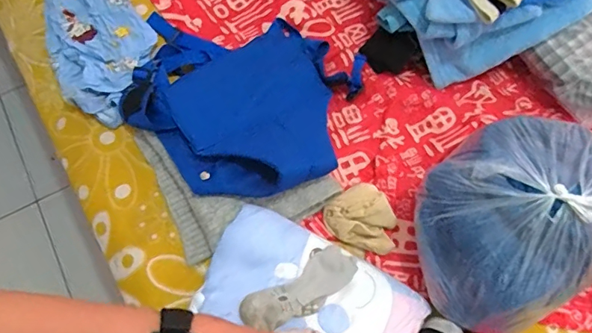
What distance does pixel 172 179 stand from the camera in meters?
0.697

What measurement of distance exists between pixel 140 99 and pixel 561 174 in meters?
0.574

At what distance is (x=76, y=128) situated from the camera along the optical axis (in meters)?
0.760

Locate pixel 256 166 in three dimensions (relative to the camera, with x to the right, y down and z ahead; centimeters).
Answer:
(-5.4, -0.1, 63.1)

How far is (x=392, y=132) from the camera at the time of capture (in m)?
0.739

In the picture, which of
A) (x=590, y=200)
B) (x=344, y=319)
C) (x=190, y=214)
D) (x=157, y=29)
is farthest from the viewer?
(x=157, y=29)

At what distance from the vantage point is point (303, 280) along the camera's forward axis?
60.4cm

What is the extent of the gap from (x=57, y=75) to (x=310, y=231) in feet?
1.621

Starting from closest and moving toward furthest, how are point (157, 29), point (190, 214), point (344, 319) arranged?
point (344, 319) < point (190, 214) < point (157, 29)

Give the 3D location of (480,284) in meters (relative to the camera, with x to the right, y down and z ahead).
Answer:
(0.214, 0.137, 0.543)

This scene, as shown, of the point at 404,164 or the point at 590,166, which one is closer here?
the point at 590,166

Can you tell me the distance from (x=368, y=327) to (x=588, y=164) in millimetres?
320

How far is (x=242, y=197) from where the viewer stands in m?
0.653

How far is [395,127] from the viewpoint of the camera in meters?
0.742

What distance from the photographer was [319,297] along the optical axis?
23.19 inches

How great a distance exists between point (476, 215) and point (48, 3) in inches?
29.05

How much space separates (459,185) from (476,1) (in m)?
0.267

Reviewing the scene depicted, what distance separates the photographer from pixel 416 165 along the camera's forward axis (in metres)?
0.724

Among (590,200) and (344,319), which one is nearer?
(590,200)

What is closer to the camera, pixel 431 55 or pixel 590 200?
pixel 590 200

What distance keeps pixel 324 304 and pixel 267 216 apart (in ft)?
0.462

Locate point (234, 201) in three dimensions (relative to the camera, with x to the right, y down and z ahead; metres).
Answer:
(-0.086, 0.048, 0.650)

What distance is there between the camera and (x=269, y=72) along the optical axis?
727mm
